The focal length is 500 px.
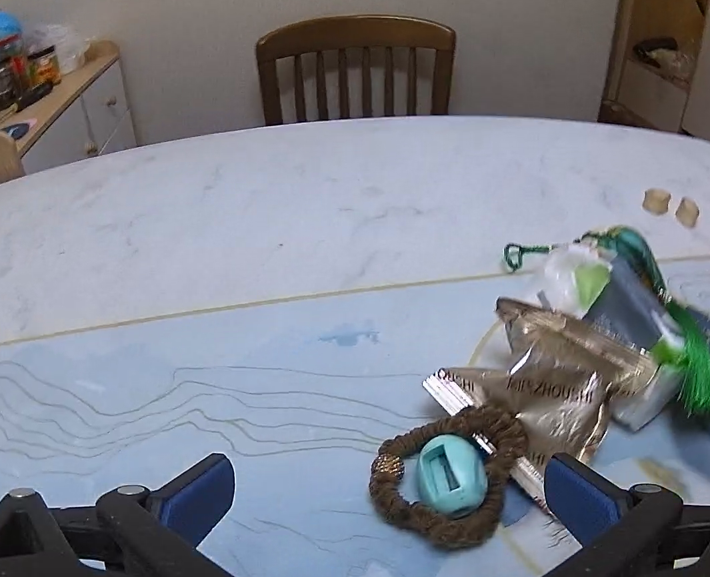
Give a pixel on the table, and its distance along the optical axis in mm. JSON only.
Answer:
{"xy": [236, 216], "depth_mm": 406}

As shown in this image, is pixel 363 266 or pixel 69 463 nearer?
pixel 69 463

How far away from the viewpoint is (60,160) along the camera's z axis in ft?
2.188

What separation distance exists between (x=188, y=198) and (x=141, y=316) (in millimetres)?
155

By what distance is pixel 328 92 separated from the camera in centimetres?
111.6

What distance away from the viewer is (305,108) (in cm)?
110.5

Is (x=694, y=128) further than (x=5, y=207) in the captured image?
Yes

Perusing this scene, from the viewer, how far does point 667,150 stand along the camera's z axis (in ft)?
1.745

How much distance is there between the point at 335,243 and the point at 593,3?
1198mm

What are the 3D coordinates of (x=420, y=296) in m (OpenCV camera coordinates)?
(0.042, 0.005, 0.323)

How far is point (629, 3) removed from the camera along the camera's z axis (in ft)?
7.581

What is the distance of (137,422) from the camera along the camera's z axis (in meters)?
0.252

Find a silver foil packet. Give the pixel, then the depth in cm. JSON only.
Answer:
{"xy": [556, 402], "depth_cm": 21.7}

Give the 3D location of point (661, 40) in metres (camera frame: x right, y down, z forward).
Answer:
(1.778, -1.555, 2.311)

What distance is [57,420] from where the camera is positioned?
25.2 cm

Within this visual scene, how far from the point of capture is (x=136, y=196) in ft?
1.466

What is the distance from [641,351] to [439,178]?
26.4 centimetres

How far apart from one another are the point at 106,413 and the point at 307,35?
3.109ft

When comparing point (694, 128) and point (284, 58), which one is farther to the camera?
point (694, 128)

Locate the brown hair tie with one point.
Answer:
(449, 486)
